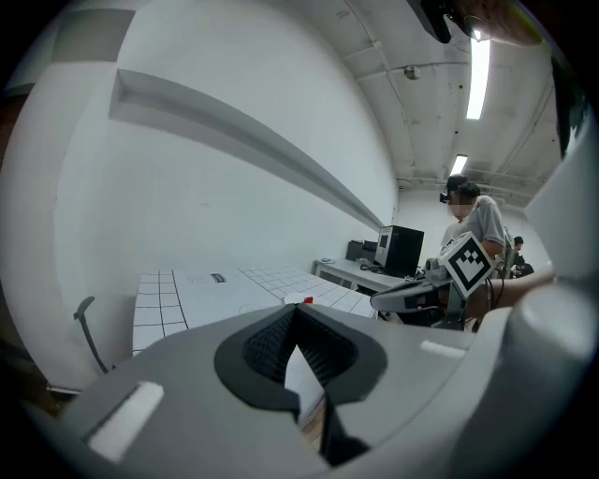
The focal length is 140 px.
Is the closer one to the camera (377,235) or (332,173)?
(332,173)

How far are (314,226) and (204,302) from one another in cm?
99.8

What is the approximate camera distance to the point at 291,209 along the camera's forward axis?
96.9 cm

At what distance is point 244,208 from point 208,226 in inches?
8.44

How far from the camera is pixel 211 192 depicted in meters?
0.593

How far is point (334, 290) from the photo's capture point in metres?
0.623

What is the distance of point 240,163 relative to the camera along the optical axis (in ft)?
2.154

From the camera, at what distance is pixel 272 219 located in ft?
2.874

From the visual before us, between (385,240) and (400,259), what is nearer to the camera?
(400,259)

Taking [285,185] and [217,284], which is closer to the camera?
[217,284]

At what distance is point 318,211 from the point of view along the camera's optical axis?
47.01 inches

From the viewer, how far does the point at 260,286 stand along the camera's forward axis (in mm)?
522

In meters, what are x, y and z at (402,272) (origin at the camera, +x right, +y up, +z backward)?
(0.982, -0.330, -1.111)

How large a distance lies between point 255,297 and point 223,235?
39.7cm

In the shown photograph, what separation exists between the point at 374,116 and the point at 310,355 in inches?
108.90

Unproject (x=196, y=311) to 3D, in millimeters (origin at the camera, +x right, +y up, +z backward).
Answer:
(-247, -182, -281)

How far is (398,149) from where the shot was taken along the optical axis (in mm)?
2223

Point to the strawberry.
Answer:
(308, 300)
